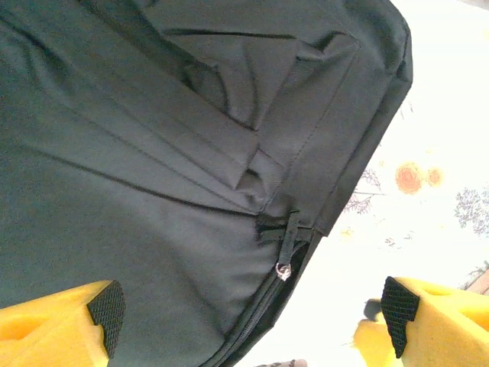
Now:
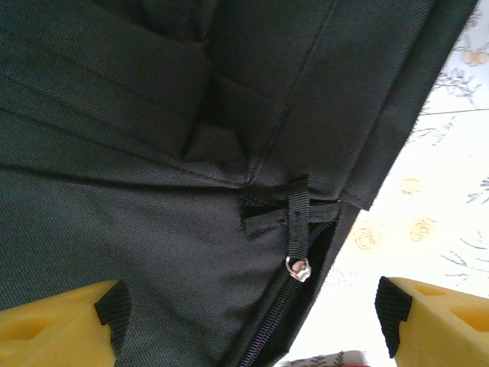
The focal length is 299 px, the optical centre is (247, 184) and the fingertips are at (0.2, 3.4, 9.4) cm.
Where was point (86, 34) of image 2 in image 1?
[201, 116]
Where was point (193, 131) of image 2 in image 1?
[243, 176]
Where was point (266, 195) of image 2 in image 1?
[272, 220]
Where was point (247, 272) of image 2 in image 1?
[250, 272]
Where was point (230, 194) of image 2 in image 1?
[250, 217]
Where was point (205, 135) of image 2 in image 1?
[247, 180]
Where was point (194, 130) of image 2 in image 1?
[243, 176]
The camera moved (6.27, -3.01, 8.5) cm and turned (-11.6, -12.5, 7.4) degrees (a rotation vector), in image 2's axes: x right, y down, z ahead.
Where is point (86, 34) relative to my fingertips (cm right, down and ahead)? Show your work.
Match in image 1: (201, 116)
Lens distortion: small
With the camera's turn undone = (201, 116) rotated by (11.6, 12.5, -7.4) degrees = (253, 52)
Parallax in x = 253 − 86 = 167 px
Pixels from centre = 253 − 247 = 6 px
Depth = (focal length × move right − pixels from centre × move ahead) ÷ parallax = (299 × 6.27 − 6 × 8.5) ÷ 167 = (1874.73 − 51) ÷ 167 = 1823.73 ÷ 167 = 10.9 cm
Right of the camera = (x − centre x) × depth ÷ focal length = (86 − 247) × 10.9 ÷ 299 = -5.9 cm
Down from the camera = (y − centre y) × depth ÷ focal length = (34 − 184) × 10.9 ÷ 299 = -5.5 cm
From the fingertips = (right, down, depth) − fingertips = (-5.9, -5.5, 10.9) − (0.2, 3.4, 9.4) = (-6.1, -8.9, 1.5) cm
Between the fingers? no
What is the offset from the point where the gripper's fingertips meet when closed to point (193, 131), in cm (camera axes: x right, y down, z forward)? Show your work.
Match in image 1: (243, 176)
Lens distortion: small
With the camera's turn undone = (243, 176) rotated by (11.6, 12.5, -7.4) degrees = (305, 110)
Parallax in x = 305 − 193 = 112 px
Pixels from centre = 305 − 247 = 58 px
Depth = (focal length × move right − pixels from centre × move ahead) ÷ parallax = (299 × 6.27 − 58 × 8.5) ÷ 112 = (1874.73 − 493) ÷ 112 = 1381.73 ÷ 112 = 12.3 cm
Right of the camera = (x − centre x) × depth ÷ focal length = (193 − 247) × 12.3 ÷ 299 = -2.2 cm
Down from the camera = (y − centre y) × depth ÷ focal length = (131 − 184) × 12.3 ÷ 299 = -2.2 cm
From the fingertips = (right, down, depth) − fingertips = (-2.2, -2.2, 12.3) − (0.2, 3.4, 9.4) = (-2.4, -5.6, 2.9) cm
Between the fingers? no
